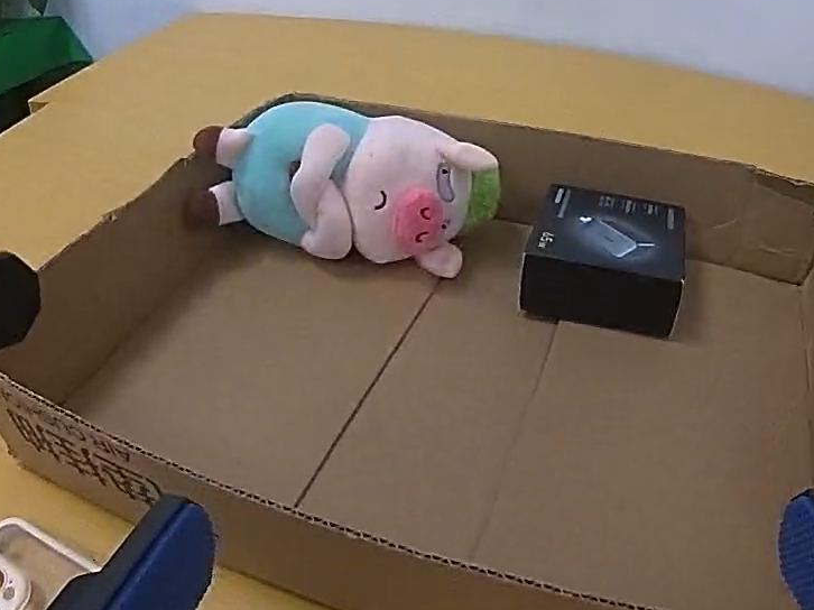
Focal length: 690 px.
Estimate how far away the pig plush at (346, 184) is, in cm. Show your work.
Physical size ≈ 20.8 cm
Endpoints: (201, 156), (494, 213)
Size in the image = √((494 - 201)² + (213 - 156)²) = 298 px
Depth = focal length × physical size / size in the image = 690 × 20.8 / 298 = 48.2 cm
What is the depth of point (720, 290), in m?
0.479
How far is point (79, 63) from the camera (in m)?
1.123
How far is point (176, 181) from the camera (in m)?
0.420
